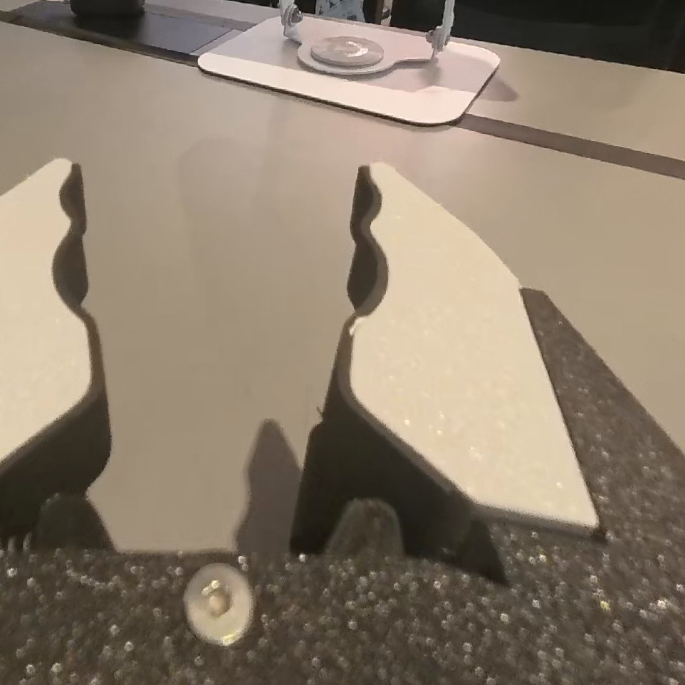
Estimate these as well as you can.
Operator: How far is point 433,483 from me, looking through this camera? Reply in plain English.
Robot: Measured from the camera, point 433,483 is 72 millimetres away.
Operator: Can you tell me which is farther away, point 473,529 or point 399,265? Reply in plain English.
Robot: Out of point 473,529 and point 399,265, the one further from the camera is point 399,265.
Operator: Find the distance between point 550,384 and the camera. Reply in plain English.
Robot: The image puts point 550,384 at a depth of 85 millimetres.
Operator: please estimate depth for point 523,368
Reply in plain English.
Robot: In this image, the depth of point 523,368 is roughly 86 millimetres.
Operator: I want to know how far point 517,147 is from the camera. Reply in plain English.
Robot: The camera's distance to point 517,147 comes out to 389 millimetres.
